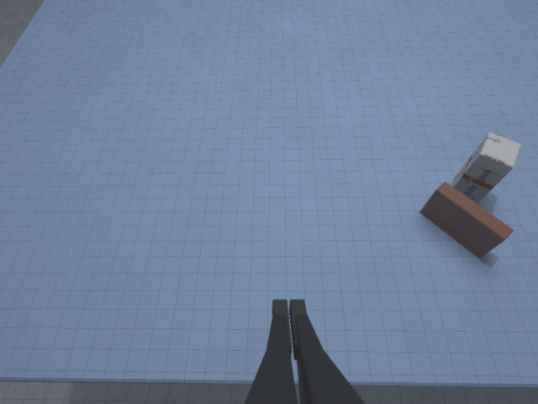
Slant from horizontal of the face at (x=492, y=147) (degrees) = 0
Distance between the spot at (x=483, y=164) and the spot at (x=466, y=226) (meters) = 0.049
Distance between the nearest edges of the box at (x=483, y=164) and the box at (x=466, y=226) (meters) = 0.019
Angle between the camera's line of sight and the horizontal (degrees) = 59
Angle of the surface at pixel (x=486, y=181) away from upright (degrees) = 0
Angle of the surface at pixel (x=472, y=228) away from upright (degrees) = 0
